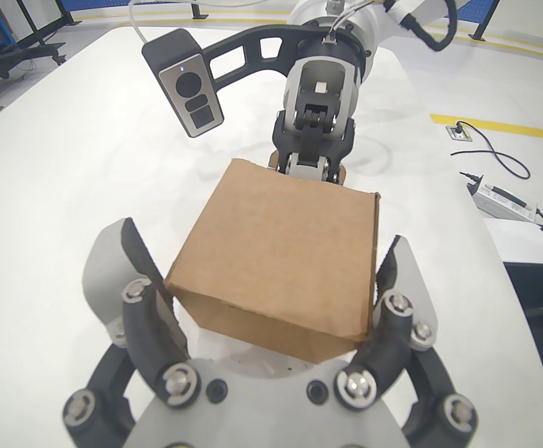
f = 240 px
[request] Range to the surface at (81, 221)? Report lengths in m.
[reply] 0.200 m
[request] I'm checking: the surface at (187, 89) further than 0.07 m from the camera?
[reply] yes
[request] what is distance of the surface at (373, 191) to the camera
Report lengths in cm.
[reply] 23.8 cm
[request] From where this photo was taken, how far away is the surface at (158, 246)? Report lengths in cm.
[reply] 19.0 cm
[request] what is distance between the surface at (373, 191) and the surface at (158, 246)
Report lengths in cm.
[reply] 20.6 cm
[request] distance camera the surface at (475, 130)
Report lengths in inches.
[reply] 52.3 in
